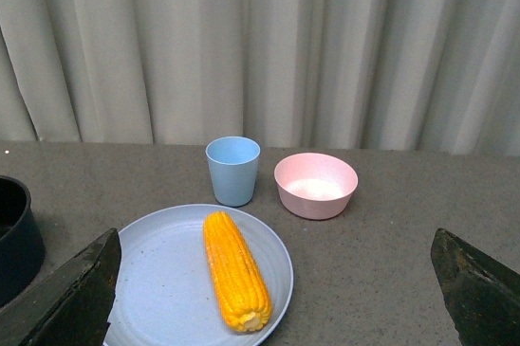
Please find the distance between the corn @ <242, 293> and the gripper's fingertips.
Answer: Something like 0.287 m.
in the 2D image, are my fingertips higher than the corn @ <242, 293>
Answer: Yes.
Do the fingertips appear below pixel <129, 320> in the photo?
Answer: No.
